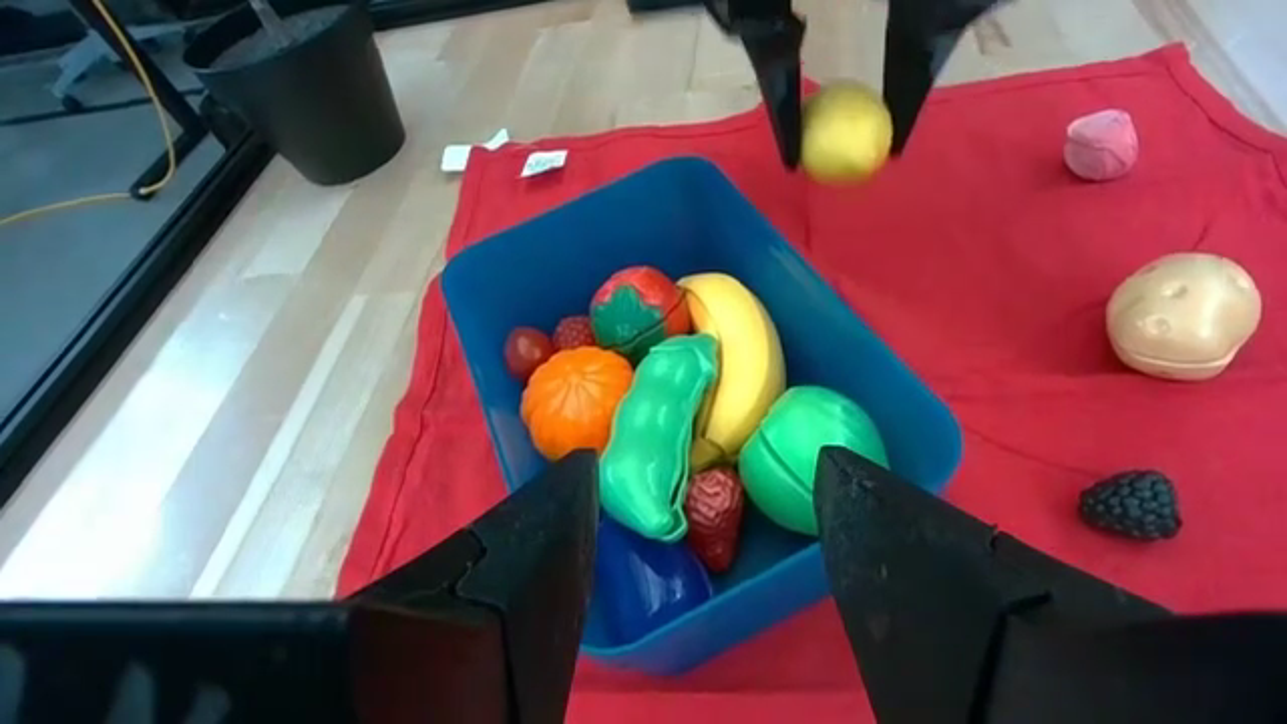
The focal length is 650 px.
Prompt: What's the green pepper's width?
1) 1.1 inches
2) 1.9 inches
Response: 1

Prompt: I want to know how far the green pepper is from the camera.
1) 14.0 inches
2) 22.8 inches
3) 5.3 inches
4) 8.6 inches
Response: 4

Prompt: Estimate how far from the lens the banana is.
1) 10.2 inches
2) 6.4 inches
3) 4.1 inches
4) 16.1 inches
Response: 1

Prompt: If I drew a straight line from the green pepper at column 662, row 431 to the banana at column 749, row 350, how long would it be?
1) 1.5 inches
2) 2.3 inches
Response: 2

